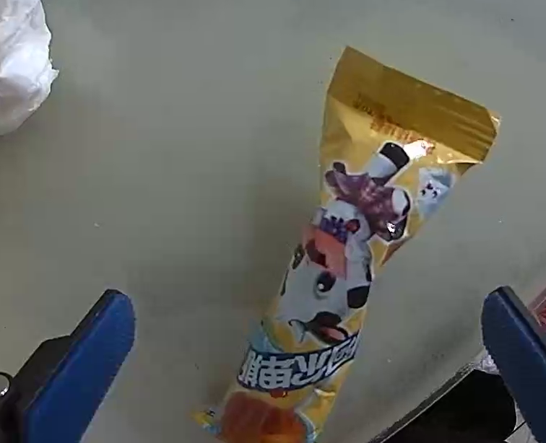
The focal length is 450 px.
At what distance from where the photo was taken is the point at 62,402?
0.254ft

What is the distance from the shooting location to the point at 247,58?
4.53 inches

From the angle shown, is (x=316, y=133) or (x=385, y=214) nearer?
(x=385, y=214)

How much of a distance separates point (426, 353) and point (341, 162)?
6.6cm

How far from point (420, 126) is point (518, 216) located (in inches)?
1.83

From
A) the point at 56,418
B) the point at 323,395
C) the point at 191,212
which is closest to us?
the point at 56,418

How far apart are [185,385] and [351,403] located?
0.166 feet

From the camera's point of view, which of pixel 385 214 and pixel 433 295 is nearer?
pixel 385 214

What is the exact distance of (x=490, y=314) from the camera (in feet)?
0.342

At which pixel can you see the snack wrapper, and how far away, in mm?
(349, 260), 91 mm

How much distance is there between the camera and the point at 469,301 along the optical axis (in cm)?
11.8

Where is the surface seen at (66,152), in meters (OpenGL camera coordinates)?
(-0.064, 0.020, -0.125)

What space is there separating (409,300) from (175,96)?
8.7 cm

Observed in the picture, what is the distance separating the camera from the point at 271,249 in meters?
0.122

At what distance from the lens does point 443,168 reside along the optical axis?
0.090 meters

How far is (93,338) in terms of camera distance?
95mm

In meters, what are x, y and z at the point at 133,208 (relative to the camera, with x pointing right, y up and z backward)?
(-0.041, 0.003, -0.124)

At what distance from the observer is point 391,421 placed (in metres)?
0.127
